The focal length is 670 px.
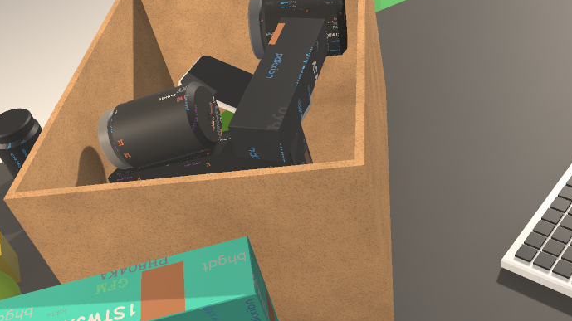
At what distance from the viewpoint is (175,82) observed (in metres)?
0.95

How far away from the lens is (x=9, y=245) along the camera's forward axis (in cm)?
82.1

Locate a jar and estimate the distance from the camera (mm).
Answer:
[160, 127], 648 mm

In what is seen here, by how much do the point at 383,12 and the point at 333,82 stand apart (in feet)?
0.76

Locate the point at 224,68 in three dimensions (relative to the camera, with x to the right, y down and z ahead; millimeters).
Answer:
(-75, -113, 824)

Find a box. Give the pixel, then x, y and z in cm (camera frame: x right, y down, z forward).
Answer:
[280,90], at (-0.5, -6.6, 63.8)

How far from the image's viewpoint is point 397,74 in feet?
3.14

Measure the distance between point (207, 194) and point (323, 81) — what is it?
1.418ft

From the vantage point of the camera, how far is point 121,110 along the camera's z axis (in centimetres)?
67.1

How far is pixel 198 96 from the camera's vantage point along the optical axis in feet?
2.15

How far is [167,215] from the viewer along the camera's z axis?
55.4cm

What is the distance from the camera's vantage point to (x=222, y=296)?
1.610ft

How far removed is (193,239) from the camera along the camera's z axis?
0.57 meters

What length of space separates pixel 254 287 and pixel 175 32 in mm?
499

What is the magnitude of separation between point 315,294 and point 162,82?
1.398 feet

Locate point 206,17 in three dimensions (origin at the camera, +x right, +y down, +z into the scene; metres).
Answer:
(-0.104, -0.186, 0.877)
